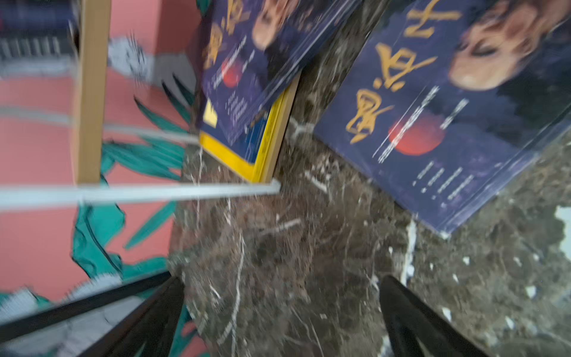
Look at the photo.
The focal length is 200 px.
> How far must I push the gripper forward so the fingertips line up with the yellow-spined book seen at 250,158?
About 16.4 centimetres along the axis.
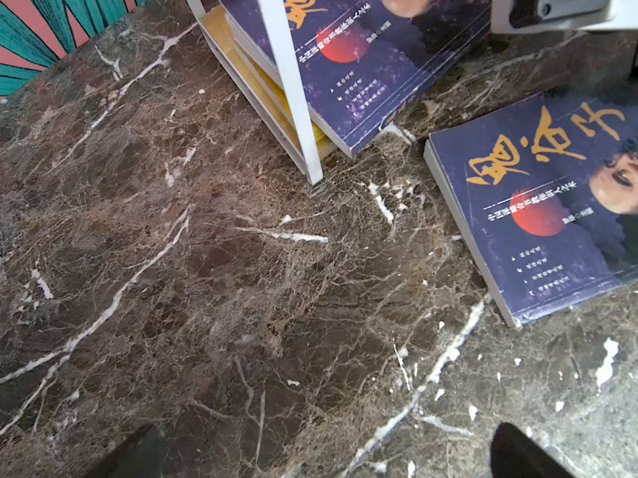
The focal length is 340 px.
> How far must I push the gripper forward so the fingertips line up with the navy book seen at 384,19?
About 24.8 centimetres along the axis.
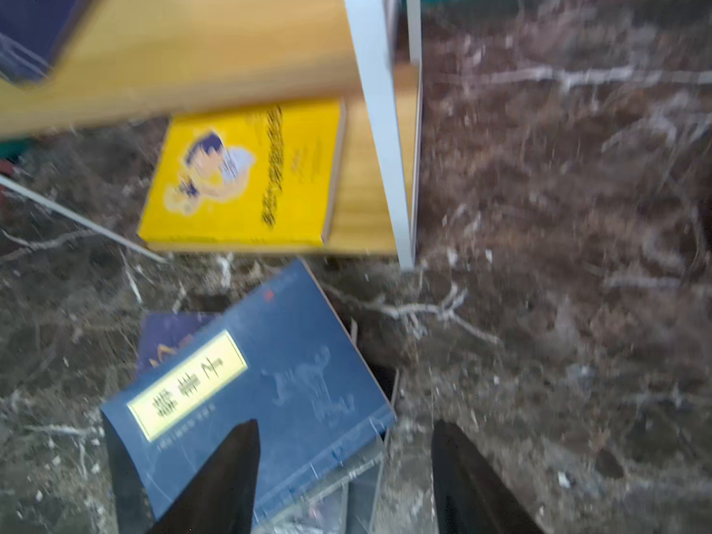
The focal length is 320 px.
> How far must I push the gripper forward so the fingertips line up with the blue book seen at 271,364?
About 12.2 centimetres along the axis.
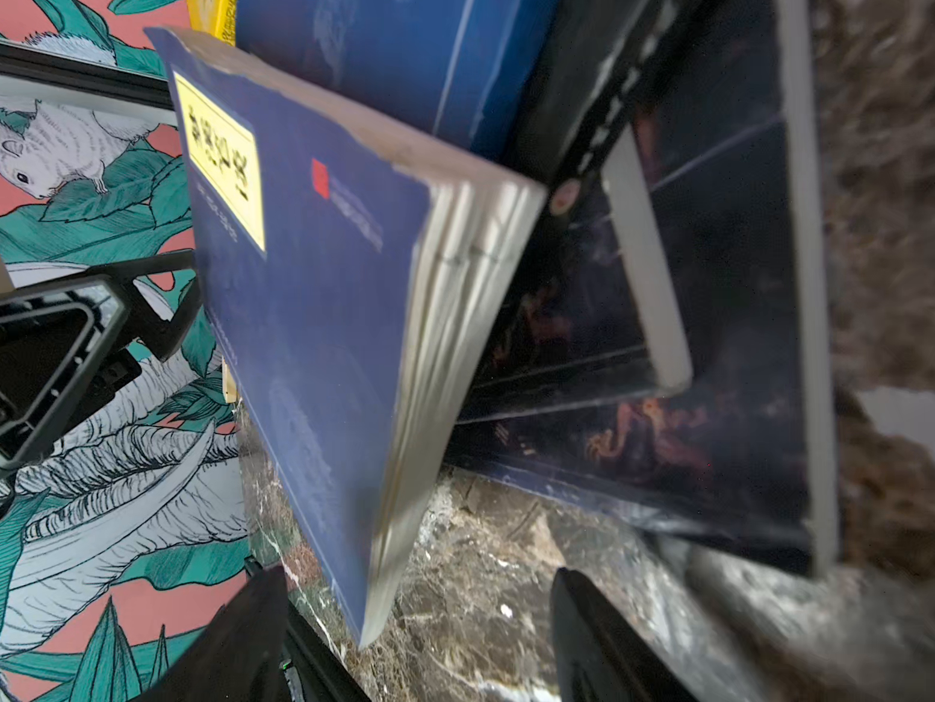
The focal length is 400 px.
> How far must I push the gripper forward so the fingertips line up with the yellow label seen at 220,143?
About 7.8 centimetres along the axis.
